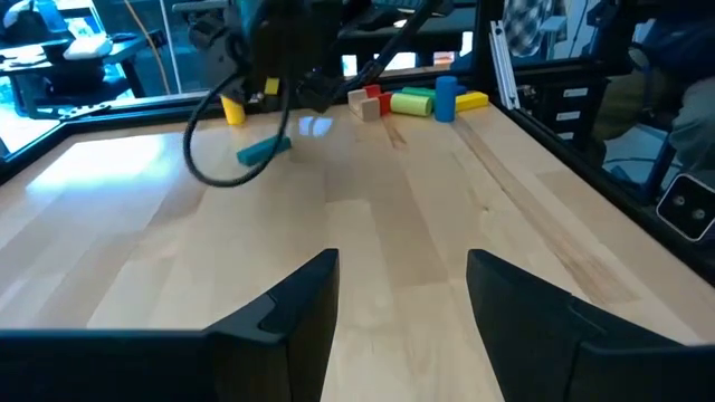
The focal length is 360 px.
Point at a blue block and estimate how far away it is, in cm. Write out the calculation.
Pixel: (445, 102)
Edge pixels: (444, 122), (447, 76)
Size in pixels = sqrt((447 - 444)^2 + (122 - 76)^2) = 46 px
Real size ≈ 6.3 cm
Distance = focal length * real size / size in pixels = 360 * 6.3 / 46 = 49.3 cm
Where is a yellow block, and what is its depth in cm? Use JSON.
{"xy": [470, 101], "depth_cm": 55.9}
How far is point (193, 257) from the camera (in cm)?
32.4
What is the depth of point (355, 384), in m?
0.22
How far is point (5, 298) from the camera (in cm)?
29.8
